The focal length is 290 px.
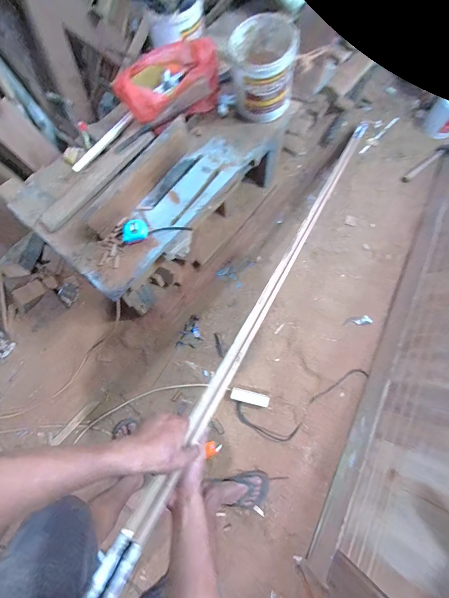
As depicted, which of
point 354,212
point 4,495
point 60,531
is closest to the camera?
point 4,495

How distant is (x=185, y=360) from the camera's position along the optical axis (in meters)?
1.277

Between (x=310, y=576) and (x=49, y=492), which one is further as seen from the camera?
(x=310, y=576)

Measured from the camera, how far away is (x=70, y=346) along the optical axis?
4.273 feet

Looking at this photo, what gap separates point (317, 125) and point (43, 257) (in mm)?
1525

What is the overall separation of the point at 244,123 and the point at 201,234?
0.425 m

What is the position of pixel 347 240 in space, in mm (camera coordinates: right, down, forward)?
(626, -296, 1466)

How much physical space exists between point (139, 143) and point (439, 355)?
127.5 cm

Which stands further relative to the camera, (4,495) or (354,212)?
(354,212)

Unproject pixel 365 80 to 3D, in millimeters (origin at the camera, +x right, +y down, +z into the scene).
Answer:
(822, -1274, 1681)

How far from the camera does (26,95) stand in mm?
1235

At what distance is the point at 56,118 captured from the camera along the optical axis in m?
1.336

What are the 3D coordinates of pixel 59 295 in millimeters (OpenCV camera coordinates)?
(-766, -15, 1338)

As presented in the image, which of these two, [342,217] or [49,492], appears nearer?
[49,492]

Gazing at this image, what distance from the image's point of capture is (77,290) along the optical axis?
135.3 cm

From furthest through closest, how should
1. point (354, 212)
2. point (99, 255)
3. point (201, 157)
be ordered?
point (354, 212), point (201, 157), point (99, 255)

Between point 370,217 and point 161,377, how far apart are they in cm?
133.1

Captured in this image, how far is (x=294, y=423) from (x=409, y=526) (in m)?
0.459

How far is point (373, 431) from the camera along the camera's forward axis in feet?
3.632

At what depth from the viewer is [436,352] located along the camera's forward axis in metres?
1.083

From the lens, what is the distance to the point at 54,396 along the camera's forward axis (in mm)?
1260

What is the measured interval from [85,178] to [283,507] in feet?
4.580

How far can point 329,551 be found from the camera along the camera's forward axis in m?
1.020
